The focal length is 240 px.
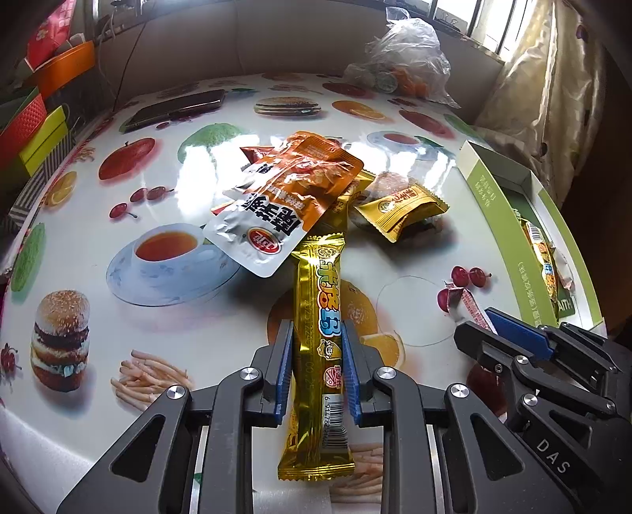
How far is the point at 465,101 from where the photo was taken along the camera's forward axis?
503mm

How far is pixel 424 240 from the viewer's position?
17.7 cm

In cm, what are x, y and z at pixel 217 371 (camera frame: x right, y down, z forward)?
(-5.2, 5.8, 11.6)

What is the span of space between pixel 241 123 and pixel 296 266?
22.6cm

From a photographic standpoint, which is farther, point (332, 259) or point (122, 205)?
point (122, 205)

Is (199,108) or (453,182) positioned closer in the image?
(453,182)

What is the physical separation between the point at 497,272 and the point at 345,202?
149 millimetres

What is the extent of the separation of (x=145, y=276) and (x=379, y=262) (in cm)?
16.2

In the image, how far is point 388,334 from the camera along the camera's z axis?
13.7 centimetres

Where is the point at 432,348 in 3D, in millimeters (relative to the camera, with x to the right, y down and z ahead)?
(74, 52, 134)

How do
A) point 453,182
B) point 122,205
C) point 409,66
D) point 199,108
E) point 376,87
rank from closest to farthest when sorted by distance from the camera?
point 122,205 < point 453,182 < point 199,108 < point 409,66 < point 376,87

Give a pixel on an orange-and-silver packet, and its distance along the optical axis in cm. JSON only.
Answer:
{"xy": [277, 198], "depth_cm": 15.0}

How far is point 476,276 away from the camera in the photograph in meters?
0.165

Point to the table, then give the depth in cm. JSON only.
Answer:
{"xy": [198, 324], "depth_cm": 12.7}

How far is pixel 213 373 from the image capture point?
0.377 ft

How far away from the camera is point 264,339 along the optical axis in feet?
0.419

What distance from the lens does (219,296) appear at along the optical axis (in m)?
0.138

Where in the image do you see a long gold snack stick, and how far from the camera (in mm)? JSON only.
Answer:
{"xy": [318, 356], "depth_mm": 101}

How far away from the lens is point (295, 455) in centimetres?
8.1
